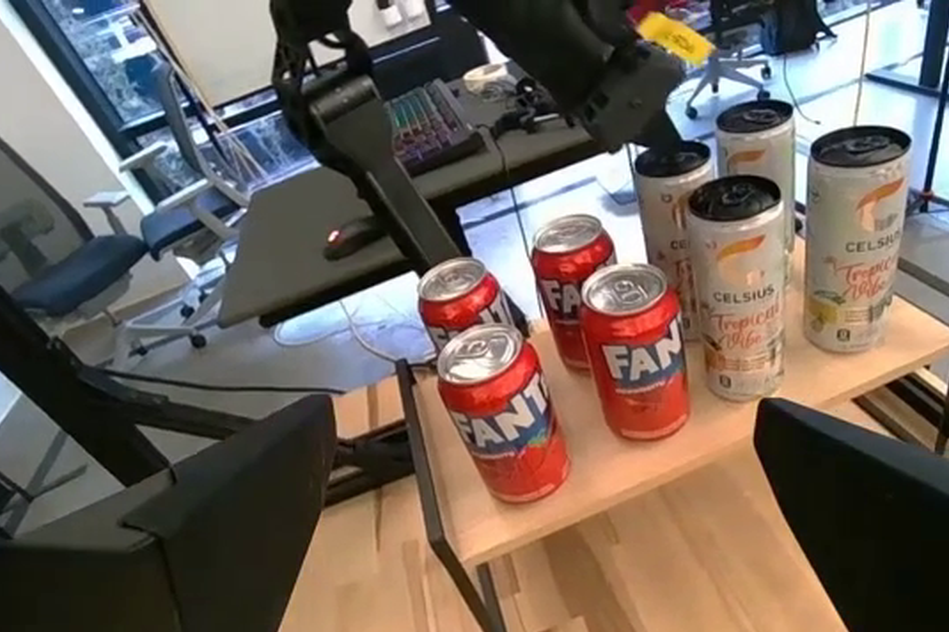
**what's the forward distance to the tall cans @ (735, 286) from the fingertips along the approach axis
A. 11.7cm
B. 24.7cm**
B

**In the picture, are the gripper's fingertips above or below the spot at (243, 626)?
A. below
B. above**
B

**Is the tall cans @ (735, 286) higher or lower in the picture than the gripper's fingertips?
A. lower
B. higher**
B

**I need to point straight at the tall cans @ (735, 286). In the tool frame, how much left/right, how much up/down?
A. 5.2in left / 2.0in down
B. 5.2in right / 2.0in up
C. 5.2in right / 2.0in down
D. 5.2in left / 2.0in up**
C

